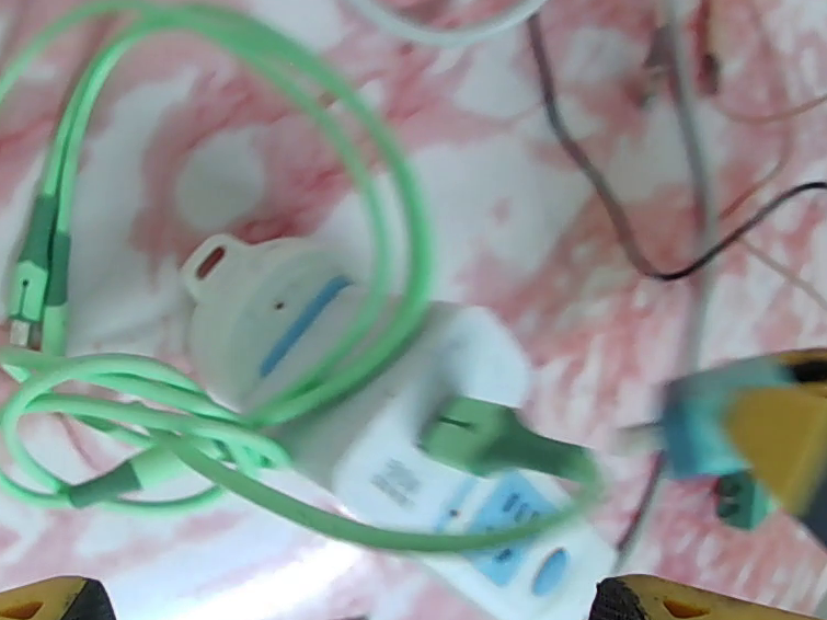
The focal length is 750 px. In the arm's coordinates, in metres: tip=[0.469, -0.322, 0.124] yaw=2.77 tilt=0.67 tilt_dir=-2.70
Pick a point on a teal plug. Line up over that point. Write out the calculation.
Teal plug: pixel (699, 440)
Where the gripper would land: (160, 469)
Offset right in the picture: about 0.159 m
Offset up in the picture: about -0.013 m, ignoring height (the point only appears above the landing spot because of the viewpoint)
Picture right, in the arm's axes = (cos(yaw), sin(yaw)) = (cos(2.77), sin(2.77)) = (-0.932, 0.363)
Picture up, in the arm's axes = (-sin(yaw), cos(yaw)) = (-0.363, -0.932)
Move = offset right * picture right + offset up * picture up = 0.159 * (-0.932, 0.363) + (-0.013) * (-0.363, -0.932) = (-0.143, 0.070) m
Target = tip + move = (0.469, -0.322) + (-0.143, 0.070) = (0.326, -0.252) m
Distance to move = sqrt((-0.143)^2 + 0.070^2) = 0.159 m
Lined up before moving (within 0.02 m)? 0.159 >= 0.02, so no
